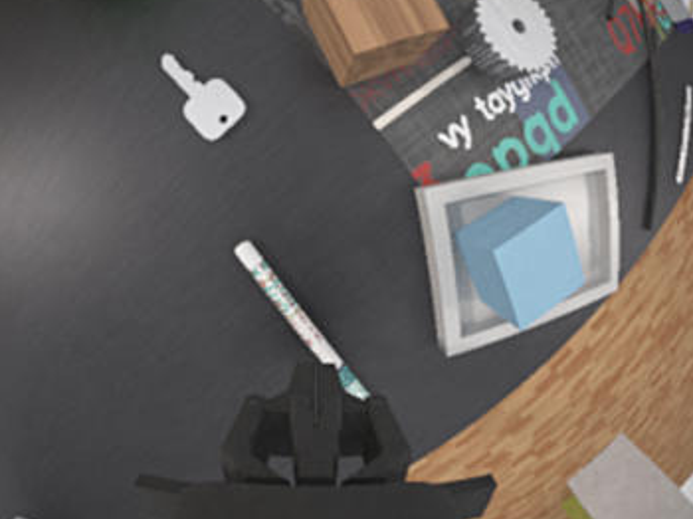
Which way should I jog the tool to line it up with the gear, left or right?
Right.
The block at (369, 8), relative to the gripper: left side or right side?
Right.
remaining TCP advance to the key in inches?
0.6 inches.
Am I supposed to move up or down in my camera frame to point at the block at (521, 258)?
Up.
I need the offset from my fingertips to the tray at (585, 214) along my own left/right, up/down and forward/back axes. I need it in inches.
Right 5.7 inches; up 2.9 inches; forward 0.9 inches.
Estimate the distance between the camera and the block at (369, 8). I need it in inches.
3.5 inches.
